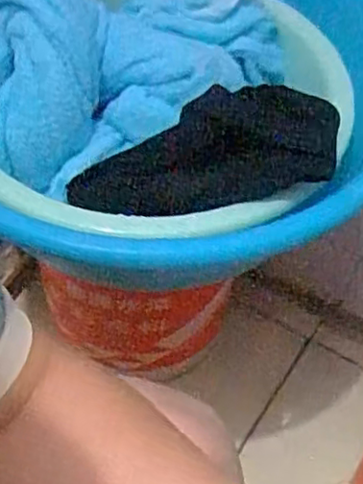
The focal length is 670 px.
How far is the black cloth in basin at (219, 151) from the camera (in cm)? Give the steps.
Opposite edges: (69, 182), (338, 130)
True size ≈ 21.7 cm
Size in the image = √((338 − 69)² + (182 − 130)²) = 274 px
Depth = focal length × true size / size in the image = 670 × 21.7 / 274 = 53.1 cm
